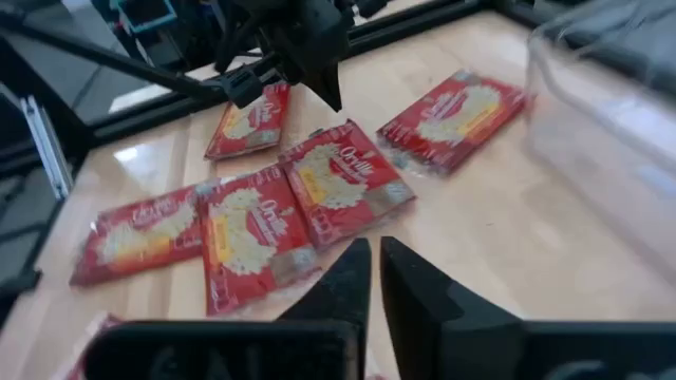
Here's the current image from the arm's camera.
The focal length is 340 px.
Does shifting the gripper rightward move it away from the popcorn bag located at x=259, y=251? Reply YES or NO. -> YES
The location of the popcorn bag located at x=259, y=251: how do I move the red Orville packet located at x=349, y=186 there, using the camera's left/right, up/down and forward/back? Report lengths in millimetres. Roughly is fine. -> left by 84; down by 61; back by 32
